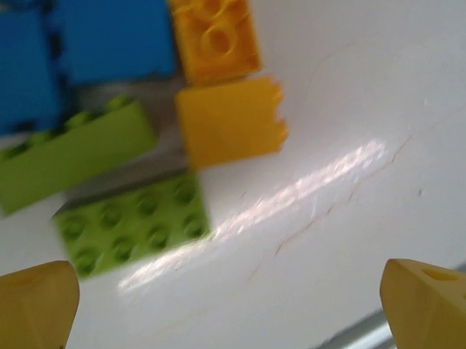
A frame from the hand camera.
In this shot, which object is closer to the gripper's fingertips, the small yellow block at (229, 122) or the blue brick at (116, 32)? small yellow block
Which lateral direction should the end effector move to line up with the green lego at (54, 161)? left
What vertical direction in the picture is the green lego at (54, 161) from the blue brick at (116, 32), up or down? down
